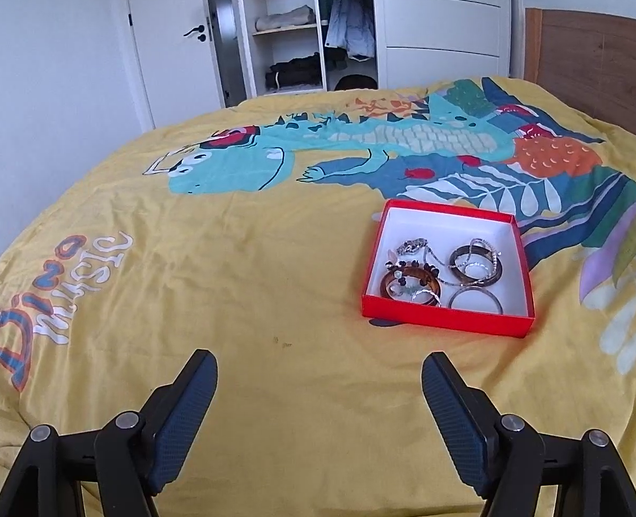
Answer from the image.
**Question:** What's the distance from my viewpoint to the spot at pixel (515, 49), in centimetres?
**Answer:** 124.7 centimetres

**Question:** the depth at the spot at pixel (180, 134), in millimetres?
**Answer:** 1124 millimetres

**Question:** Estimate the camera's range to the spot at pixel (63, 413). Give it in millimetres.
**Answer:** 276 millimetres

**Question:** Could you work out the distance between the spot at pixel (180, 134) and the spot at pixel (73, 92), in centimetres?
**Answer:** 124.7 centimetres

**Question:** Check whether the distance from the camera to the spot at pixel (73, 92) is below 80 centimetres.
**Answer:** No

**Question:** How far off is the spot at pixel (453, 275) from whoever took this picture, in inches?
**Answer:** 16.2 inches

